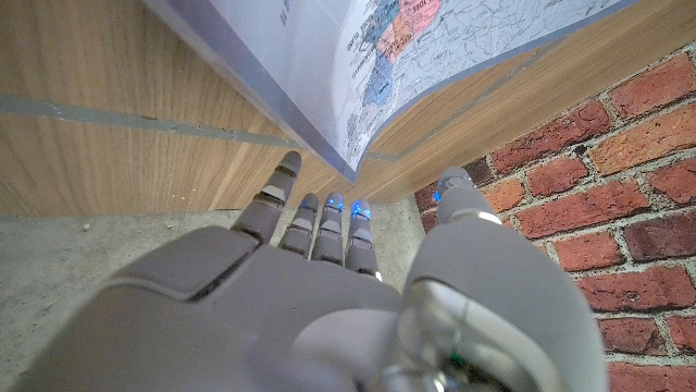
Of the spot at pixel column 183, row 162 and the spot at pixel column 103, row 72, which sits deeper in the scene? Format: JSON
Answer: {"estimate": "spot at pixel column 183, row 162"}
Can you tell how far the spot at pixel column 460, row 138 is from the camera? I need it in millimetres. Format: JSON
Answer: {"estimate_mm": 438}
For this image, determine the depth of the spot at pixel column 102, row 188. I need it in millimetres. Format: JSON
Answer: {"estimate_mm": 279}
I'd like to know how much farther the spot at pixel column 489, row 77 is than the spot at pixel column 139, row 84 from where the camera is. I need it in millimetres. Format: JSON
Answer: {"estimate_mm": 114}
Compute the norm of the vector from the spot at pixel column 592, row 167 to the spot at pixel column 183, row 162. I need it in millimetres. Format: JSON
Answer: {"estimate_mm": 649}
